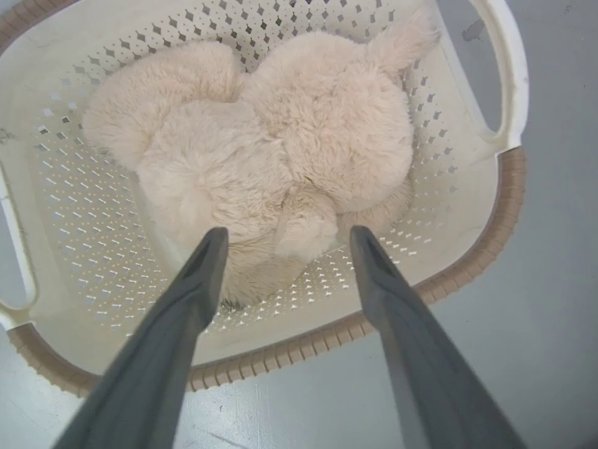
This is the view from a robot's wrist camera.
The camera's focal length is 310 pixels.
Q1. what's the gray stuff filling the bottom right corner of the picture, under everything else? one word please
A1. floor

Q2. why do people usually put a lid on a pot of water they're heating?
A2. so it boils faster

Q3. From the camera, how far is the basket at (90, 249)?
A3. The basket at (90, 249) sits about 8.9 inches away.

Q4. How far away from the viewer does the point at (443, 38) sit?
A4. It's about 7.4 inches away.

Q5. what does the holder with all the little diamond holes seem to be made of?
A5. it looks like it's made of molded plastic.

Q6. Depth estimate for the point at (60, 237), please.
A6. The depth is 8.2 inches.

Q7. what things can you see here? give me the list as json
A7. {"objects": ["laundry basket", "fluffy stuffed toy", "gripper fingers", "gray floor"]}

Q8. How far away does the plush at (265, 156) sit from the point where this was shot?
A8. About 7.6 inches.

